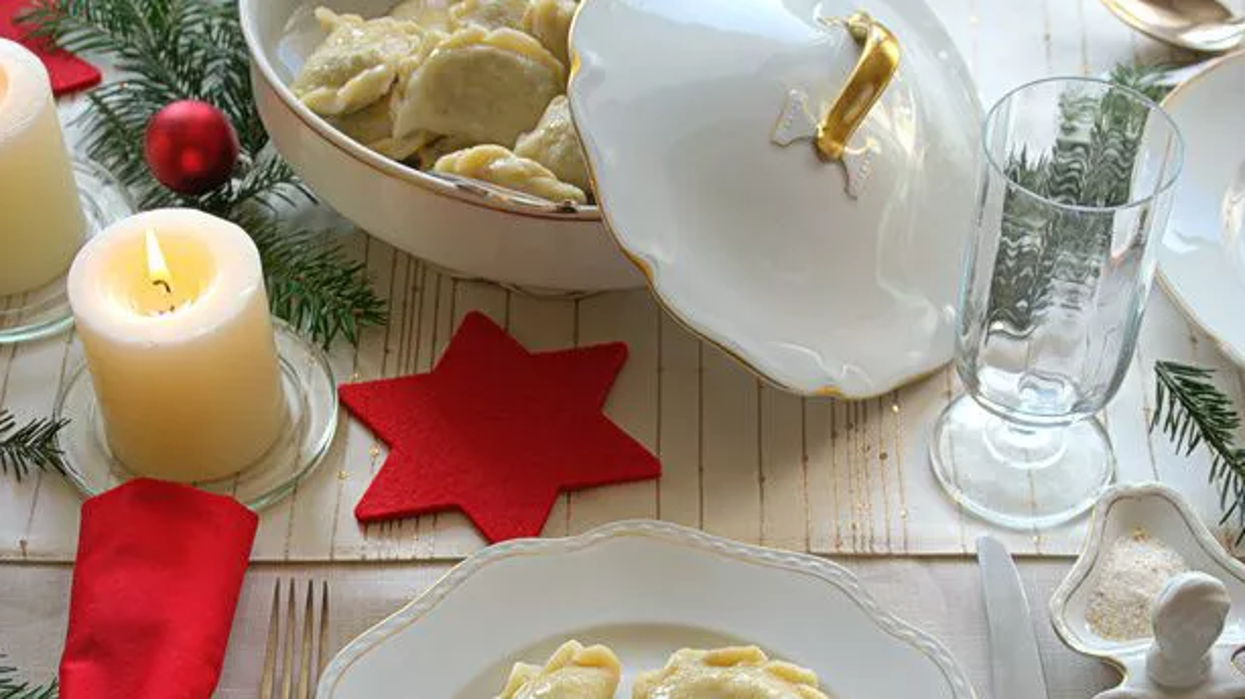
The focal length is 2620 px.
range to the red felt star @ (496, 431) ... 105cm
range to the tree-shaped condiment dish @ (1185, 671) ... 93cm
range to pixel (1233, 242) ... 108cm
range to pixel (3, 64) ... 105cm
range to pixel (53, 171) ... 107cm
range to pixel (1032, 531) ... 102cm
